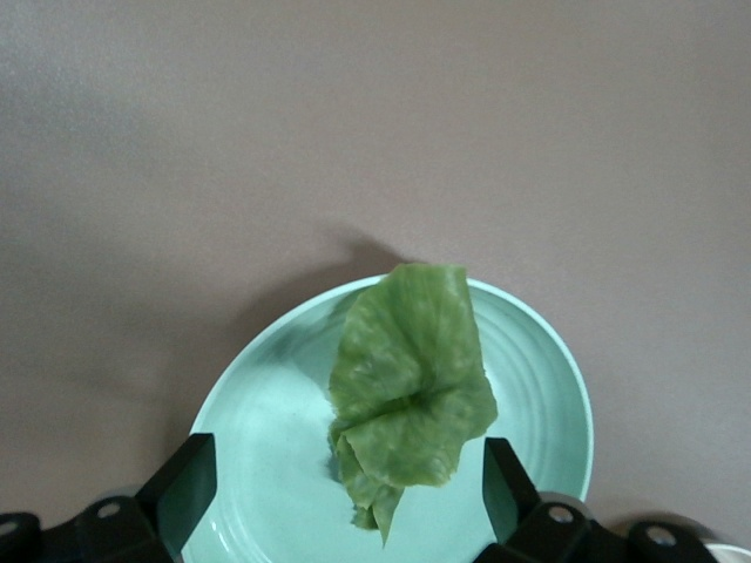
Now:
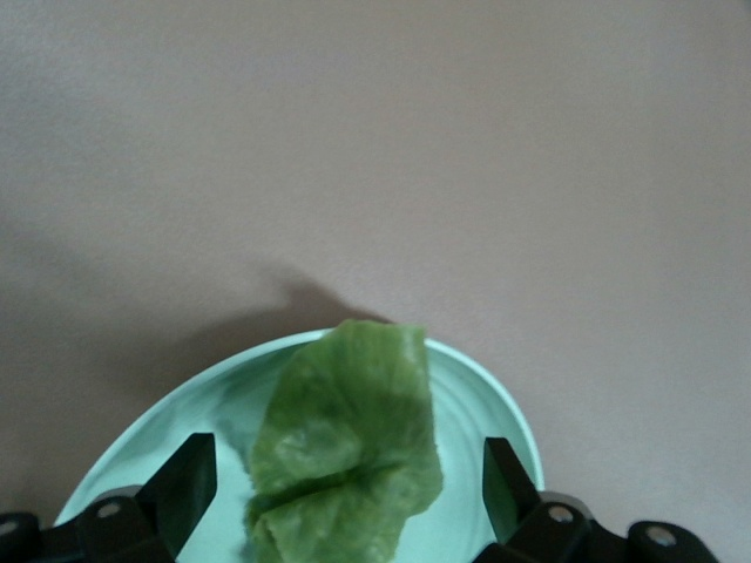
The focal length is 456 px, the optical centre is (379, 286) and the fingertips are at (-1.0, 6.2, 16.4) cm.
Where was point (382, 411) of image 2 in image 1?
[434, 340]
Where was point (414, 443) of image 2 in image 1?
[464, 368]
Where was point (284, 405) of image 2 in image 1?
[353, 340]
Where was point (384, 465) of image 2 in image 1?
[440, 388]
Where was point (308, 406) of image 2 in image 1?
[372, 340]
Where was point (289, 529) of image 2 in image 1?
[364, 443]
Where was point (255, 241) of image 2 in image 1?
[319, 207]
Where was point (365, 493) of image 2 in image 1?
[425, 412]
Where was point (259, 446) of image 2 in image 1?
[336, 374]
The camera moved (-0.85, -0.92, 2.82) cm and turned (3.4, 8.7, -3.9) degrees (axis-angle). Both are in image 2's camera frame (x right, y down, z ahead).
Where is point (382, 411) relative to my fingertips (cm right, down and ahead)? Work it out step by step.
Same point in image 1: (434, 340)
Lens distortion: small
Corrected for the turn = (434, 340) rotated by (-3.4, -8.7, 3.9) degrees = (360, 369)
Shift in y = 369 - 411 = -42 px
Pixels from centre = 369 - 286 = 83 px
Depth = (focal length * move down - pixels from centre * move ahead) / shift = (456 * (-0.92) - 83 * 2.82) / (-42) = (-419.52 - 234.06) / (-42) = -653.58 / (-42) = 15.6 cm
Right of the camera = (x - centre x) * depth / focal length = (382 - 379) * 15.6 / 456 = 0.1 cm
Down from the camera = (y - centre y) * depth / focal length = (411 - 286) * 15.6 / 456 = 4.3 cm
From the fingertips = (right, down, depth) - fingertips = (0.1, 4.3, 15.6) - (-1.0, 6.2, 16.4) = (1.1, -1.9, -0.8) cm
Is that point where the fingertips would close? no
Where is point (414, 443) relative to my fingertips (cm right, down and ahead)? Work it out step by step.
Same point in image 1: (464, 368)
Lens distortion: small
Corrected for the turn = (464, 368) rotated by (-3.4, -8.7, 3.9) degrees = (388, 398)
Shift in y = 398 - 443 = -45 px
Pixels from centre = 398 - 286 = 112 px
Depth = (focal length * move down - pixels from centre * move ahead) / shift = (456 * (-0.92) - 112 * 2.82) / (-45) = (-419.52 - 315.84) / (-45) = -735.36 / (-45) = 16.3 cm
Right of the camera = (x - centre x) * depth / focal length = (414 - 379) * 16.3 / 456 = 1.3 cm
Down from the camera = (y - centre y) * depth / focal length = (443 - 286) * 16.3 / 456 = 5.6 cm
From the fingertips = (right, down, depth) - fingertips = (1.3, 5.6, 16.3) - (-1.0, 6.2, 16.4) = (2.3, -0.6, -0.1) cm
Is that point where the fingertips would close? maybe
